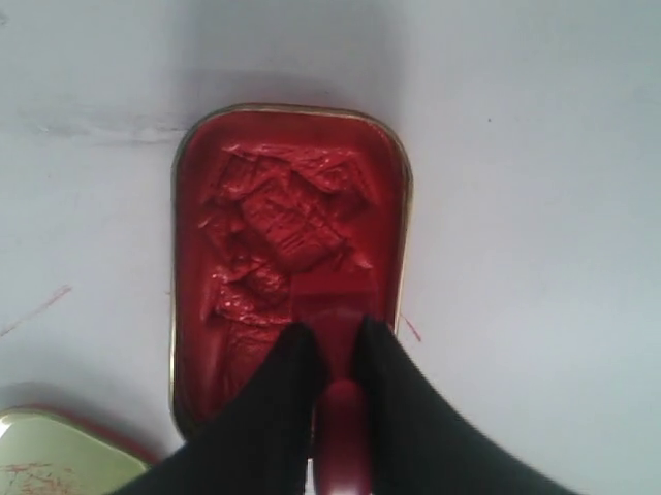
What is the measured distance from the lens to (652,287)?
216 millimetres

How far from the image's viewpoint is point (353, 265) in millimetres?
196

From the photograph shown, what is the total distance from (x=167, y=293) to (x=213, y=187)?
1.89 inches

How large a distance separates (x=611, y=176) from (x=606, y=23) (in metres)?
0.058

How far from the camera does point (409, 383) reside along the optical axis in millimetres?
88

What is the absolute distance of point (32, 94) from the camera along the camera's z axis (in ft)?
0.589

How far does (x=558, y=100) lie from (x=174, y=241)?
0.156 m

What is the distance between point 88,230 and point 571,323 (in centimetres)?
19.9

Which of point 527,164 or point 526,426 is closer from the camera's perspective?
point 527,164

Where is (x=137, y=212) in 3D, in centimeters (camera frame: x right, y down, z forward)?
(-7.2, -0.4, 19.2)

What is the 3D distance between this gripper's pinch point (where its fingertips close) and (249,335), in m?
0.086

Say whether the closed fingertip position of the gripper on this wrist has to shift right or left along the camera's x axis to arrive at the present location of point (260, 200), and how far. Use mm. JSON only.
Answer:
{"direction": "left", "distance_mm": 27}

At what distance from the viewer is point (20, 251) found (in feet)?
0.625

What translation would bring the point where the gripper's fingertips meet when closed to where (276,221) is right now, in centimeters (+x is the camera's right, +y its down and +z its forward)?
(-2.2, -3.3, 7.3)

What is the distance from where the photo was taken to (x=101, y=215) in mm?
191

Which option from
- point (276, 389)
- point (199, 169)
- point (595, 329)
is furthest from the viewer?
point (595, 329)

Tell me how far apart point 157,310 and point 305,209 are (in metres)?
0.071

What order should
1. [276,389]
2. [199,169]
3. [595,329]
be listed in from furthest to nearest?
1. [595,329]
2. [199,169]
3. [276,389]

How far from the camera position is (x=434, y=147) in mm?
196

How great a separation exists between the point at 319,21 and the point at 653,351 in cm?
19.7

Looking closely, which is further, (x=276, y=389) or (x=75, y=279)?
(x=75, y=279)

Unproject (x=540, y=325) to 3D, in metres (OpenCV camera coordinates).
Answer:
(0.090, 0.043, 0.216)

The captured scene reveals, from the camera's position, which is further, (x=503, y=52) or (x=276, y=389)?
(x=503, y=52)

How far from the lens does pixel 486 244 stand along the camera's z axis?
206mm

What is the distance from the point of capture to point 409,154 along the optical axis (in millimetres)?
195

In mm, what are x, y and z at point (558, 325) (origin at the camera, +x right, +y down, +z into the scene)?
(97, 43, 217)

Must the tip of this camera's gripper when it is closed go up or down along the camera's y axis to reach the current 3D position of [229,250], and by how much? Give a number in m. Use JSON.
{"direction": "up", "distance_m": 0.022}
